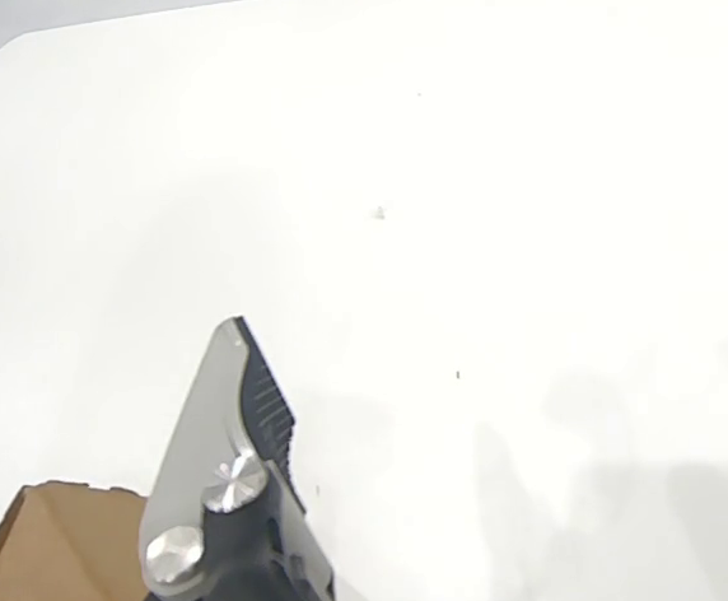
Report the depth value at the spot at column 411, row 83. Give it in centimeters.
Approximately 36.8 centimeters.
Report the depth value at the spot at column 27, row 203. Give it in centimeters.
Approximately 51.6 centimeters.
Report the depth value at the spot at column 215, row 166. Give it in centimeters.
Approximately 42.4 centimeters.
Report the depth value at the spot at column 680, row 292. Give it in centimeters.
Approximately 23.1 centimeters.
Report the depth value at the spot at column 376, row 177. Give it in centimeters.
Approximately 34.8 centimeters.
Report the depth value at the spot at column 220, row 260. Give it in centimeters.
Approximately 38.2 centimeters.
